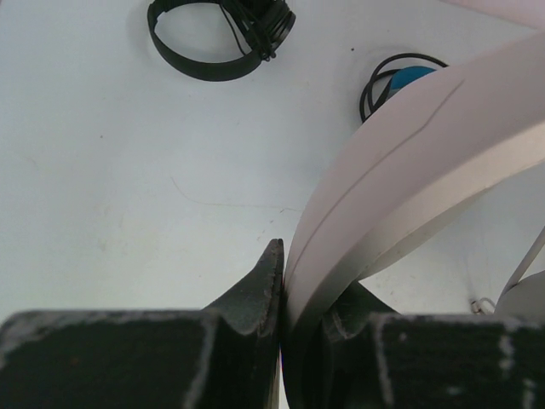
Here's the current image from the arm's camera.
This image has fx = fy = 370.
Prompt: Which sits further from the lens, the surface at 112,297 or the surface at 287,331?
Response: The surface at 112,297.

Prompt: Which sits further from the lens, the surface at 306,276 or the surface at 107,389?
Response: The surface at 306,276.

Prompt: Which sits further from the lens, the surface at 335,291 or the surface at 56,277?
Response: The surface at 56,277.

